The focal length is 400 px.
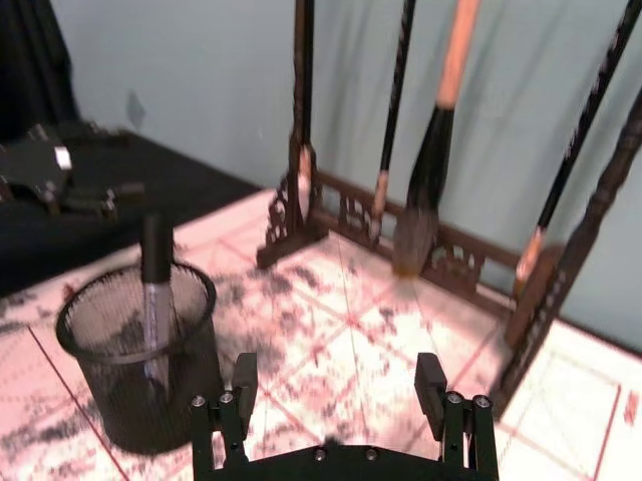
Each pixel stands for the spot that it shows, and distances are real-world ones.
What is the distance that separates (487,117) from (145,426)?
0.374 metres

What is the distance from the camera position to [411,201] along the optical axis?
11.51 inches

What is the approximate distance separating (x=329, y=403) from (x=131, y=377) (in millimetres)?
145

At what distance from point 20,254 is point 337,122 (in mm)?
392

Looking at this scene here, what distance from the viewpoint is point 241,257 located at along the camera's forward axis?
456mm

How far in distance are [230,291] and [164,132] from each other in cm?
45.7

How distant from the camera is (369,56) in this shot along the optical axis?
0.422 metres

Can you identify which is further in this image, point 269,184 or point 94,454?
point 269,184

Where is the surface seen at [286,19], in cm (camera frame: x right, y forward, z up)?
(-3.9, 47.5, 26.8)

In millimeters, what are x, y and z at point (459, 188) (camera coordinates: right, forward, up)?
(148, 413, 54)

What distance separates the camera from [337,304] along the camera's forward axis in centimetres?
39.3

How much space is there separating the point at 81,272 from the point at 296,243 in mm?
229

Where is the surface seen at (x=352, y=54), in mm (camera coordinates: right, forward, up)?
(38, 434, 206)

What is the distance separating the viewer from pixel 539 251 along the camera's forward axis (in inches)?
10.03

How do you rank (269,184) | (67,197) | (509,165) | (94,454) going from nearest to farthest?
(94,454)
(67,197)
(509,165)
(269,184)

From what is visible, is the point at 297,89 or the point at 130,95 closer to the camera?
the point at 297,89

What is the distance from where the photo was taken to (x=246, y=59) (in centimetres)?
53.9

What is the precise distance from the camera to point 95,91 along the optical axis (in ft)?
2.723

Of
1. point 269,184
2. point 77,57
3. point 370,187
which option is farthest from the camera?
point 77,57

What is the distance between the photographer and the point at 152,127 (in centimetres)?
74.6

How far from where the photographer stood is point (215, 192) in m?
0.599

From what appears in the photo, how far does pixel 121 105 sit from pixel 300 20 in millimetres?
628

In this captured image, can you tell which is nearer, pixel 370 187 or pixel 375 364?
pixel 375 364
